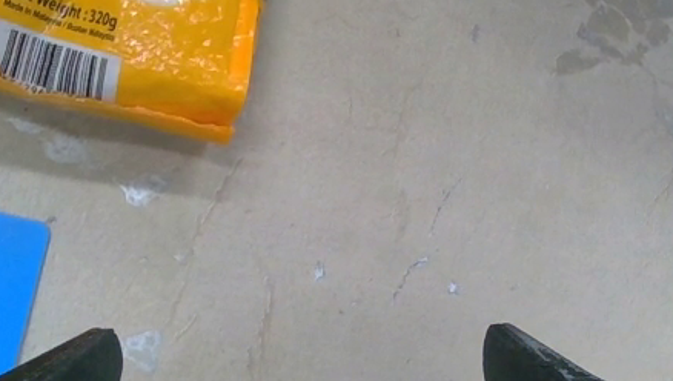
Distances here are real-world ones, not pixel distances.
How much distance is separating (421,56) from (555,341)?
166mm

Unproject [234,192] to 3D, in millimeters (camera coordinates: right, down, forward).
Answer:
(-47, 1, 301)

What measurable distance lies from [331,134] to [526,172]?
0.112m

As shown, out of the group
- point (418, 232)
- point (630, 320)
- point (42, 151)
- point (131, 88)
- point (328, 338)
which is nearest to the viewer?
point (131, 88)

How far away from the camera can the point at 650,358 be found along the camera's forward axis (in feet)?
1.194

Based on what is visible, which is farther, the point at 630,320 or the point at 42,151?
the point at 630,320

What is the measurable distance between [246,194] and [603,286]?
20.3 centimetres

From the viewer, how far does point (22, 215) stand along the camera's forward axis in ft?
0.886

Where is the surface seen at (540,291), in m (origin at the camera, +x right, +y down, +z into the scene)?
(0.108, 0.054, 0.347)

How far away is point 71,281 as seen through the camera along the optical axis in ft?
0.893

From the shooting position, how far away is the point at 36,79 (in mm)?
233

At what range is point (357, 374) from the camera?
0.306 metres

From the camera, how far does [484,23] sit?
1.192ft

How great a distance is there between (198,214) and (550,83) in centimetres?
20.9

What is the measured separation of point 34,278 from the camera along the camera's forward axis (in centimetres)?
26.6

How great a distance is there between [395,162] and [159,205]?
117 millimetres

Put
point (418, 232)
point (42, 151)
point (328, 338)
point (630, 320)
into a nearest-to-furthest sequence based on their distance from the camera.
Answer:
point (42, 151), point (328, 338), point (418, 232), point (630, 320)

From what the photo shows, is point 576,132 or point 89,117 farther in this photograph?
point 576,132

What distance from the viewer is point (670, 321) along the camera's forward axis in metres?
0.373

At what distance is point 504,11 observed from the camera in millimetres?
369

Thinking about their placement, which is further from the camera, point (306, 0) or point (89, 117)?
point (306, 0)

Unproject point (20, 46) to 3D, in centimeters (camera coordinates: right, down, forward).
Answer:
(-10.8, -4.9, 22.8)

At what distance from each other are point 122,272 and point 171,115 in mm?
76
